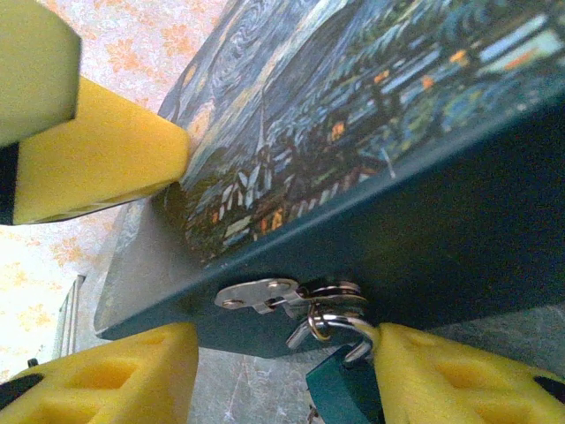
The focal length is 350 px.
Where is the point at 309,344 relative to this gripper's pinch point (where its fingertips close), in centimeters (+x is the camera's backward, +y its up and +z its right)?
(-3.3, -1.4, 0.8)

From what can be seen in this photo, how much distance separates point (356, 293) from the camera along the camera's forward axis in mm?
73

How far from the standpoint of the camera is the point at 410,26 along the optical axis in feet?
0.163

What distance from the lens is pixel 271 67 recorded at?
0.271 feet

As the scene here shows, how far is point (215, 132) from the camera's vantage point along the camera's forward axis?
0.098 metres

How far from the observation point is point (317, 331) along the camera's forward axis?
8.1cm

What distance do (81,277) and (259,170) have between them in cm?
69.7

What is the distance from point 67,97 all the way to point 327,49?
0.144 ft

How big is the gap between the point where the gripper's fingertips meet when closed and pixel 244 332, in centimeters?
1.6

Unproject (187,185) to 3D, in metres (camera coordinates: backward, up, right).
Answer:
(-0.100, 0.007, -0.029)

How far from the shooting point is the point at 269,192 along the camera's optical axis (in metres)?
0.061

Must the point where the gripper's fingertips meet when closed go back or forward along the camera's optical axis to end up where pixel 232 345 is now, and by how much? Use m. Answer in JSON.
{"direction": "forward", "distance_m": 0.023}

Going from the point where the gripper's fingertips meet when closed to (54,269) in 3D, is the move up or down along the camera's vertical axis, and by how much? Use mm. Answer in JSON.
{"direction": "down", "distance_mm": 75}

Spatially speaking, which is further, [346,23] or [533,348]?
[533,348]

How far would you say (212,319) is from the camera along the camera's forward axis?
0.091 metres

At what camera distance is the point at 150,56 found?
593 millimetres

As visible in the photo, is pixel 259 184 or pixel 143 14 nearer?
pixel 259 184

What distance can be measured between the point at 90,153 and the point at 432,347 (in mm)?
108

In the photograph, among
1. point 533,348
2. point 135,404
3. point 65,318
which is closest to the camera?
point 135,404

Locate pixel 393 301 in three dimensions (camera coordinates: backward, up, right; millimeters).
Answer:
(-80, -21, 25)

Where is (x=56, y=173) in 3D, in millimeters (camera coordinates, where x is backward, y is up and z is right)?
(-105, 11, -71)

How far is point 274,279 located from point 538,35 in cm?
5.3

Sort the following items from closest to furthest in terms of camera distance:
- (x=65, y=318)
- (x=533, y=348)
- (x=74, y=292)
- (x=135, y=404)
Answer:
(x=135, y=404), (x=533, y=348), (x=65, y=318), (x=74, y=292)

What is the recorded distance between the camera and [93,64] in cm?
55.8

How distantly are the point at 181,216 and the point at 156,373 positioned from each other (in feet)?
0.128

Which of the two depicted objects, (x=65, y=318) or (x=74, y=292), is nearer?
(x=65, y=318)

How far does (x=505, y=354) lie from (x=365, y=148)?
78 millimetres
